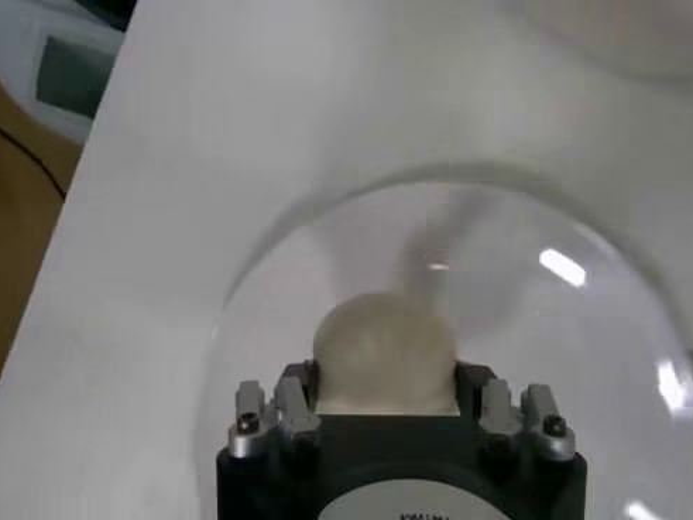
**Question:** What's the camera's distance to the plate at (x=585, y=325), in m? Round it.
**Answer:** 0.30 m.

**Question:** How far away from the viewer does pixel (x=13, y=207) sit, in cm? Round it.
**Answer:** 117 cm.

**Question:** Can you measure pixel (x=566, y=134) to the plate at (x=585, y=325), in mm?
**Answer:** 128 mm.

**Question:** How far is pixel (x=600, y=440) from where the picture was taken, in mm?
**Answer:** 296 mm.

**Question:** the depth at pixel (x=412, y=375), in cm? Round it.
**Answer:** 22 cm.

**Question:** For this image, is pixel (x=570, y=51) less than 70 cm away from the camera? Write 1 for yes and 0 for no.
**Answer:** 1

